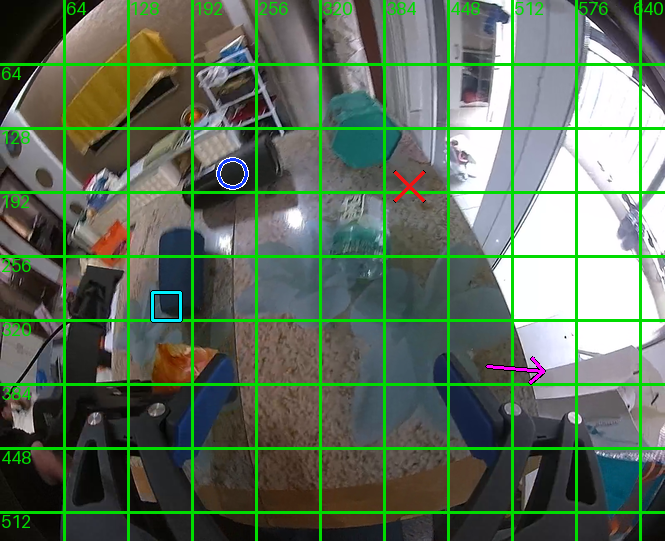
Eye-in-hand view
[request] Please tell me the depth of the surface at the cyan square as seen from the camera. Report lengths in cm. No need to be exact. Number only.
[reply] 29
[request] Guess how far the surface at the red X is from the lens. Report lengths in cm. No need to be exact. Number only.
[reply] 34
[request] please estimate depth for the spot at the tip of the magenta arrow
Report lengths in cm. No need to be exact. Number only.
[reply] 35
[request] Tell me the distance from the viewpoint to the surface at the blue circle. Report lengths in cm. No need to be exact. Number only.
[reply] 35
